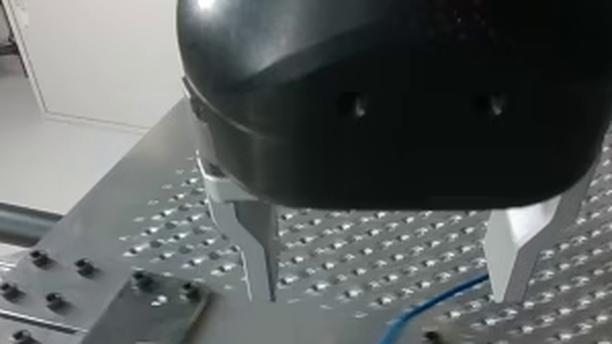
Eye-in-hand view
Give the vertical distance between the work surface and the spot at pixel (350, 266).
0 millimetres
